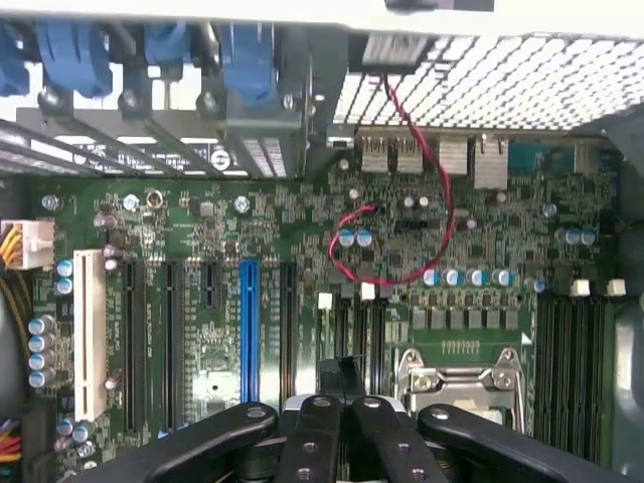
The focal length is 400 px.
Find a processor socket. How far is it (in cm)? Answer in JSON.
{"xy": [463, 376], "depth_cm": 21.7}
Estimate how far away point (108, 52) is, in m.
0.10
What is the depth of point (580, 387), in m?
0.22
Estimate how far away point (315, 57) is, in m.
0.11
